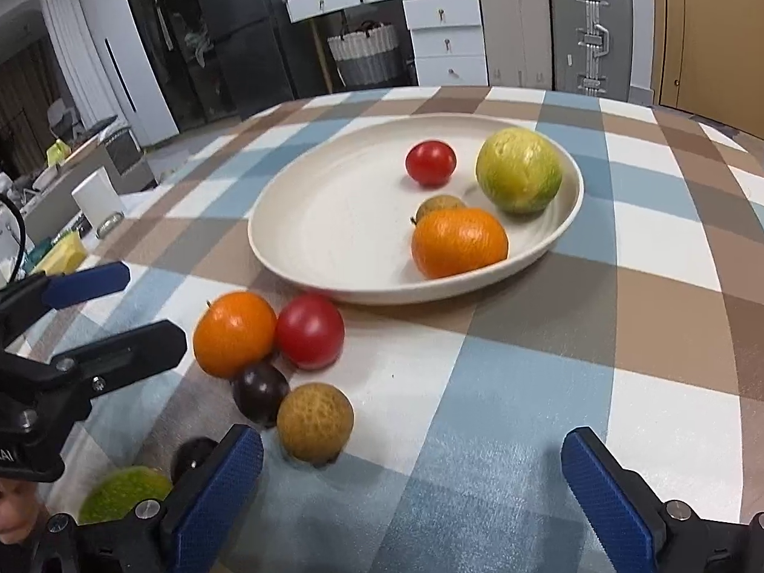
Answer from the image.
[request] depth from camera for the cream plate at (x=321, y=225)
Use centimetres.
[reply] ~22.3 cm.
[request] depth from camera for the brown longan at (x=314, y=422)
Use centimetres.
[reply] ~11.5 cm.
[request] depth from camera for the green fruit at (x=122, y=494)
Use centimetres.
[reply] ~9.1 cm.
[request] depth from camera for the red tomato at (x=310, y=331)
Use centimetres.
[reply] ~13.9 cm.
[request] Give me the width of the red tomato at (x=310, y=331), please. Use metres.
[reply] ~0.028 m.
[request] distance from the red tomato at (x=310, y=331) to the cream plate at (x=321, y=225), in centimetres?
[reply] ~10.8 cm.
